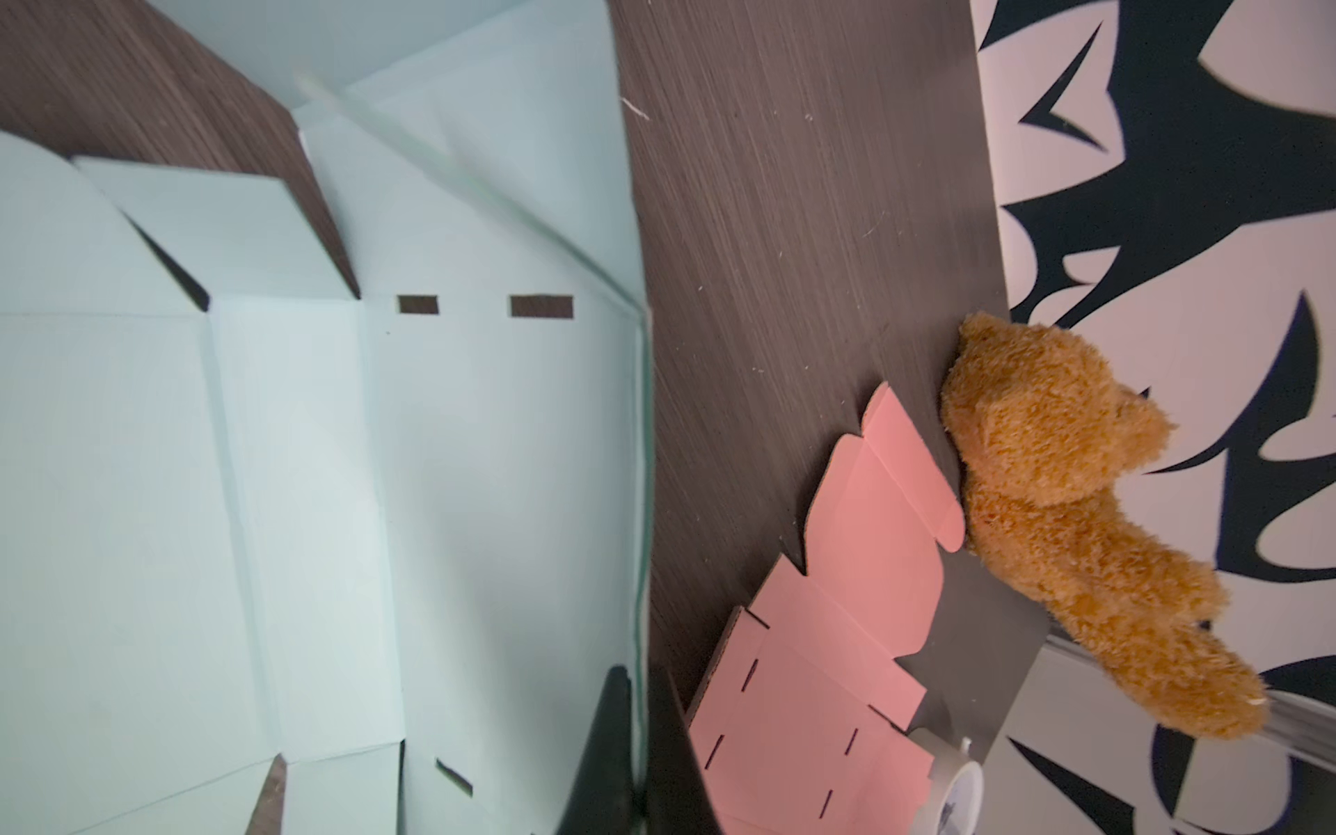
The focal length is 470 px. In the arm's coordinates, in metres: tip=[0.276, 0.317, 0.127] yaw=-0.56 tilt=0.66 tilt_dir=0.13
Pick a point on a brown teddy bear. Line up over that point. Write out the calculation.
Brown teddy bear: pixel (1051, 430)
Spot straight below the gripper: (494, 540)
Offset right in the image ≈ 0.334 m
Offset up in the image ≈ 0.030 m
Image right, in the arm's axes = (cos(yaw), sin(yaw)) = (cos(-0.56), sin(-0.56)) = (0.847, -0.531)
Image up, in the arm's axes = (-sin(yaw), cos(yaw)) = (0.531, 0.847)
Move = offset right × image right + offset up × image up = 0.334 × (0.847, -0.531) + 0.030 × (0.531, 0.847) = (0.299, -0.152) m
Goal = tip + move = (0.276, 0.317) + (0.299, -0.152) = (0.575, 0.165) m
Length of the move = √(0.299² + (-0.152)²) = 0.335 m
Lined up to begin with (within 0.02 m)? 0.335 ≥ 0.02, so no
